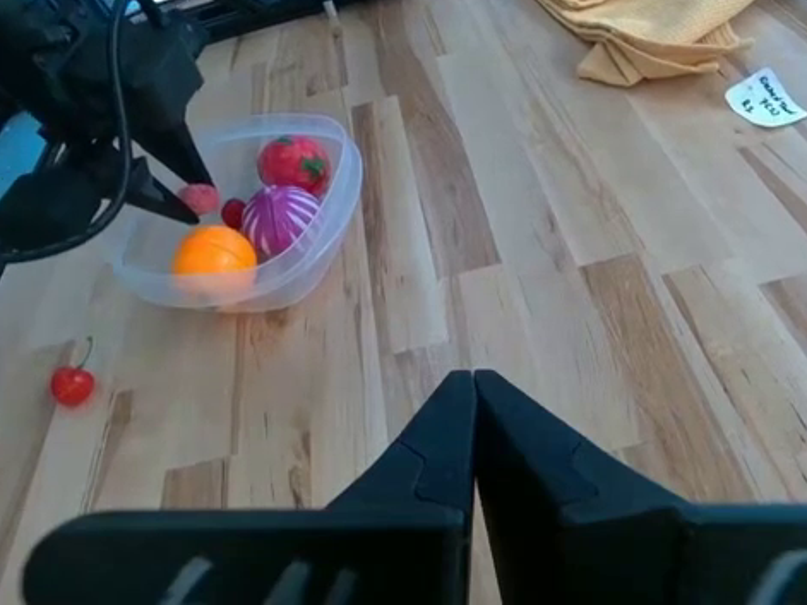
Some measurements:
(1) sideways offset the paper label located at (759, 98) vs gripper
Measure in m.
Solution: About 0.233 meters to the right.
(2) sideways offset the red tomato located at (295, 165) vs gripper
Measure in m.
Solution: About 0.103 meters to the left.
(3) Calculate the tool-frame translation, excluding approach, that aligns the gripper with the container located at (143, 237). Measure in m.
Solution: The gripper should go 0.227 meters to the left and 0.049 meters down.
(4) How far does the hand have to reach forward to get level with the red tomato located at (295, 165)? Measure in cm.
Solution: 30.4 centimeters ahead.
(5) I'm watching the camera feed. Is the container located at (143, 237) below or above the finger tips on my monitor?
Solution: In the 2D image, the container located at (143, 237) is above the finger tips.
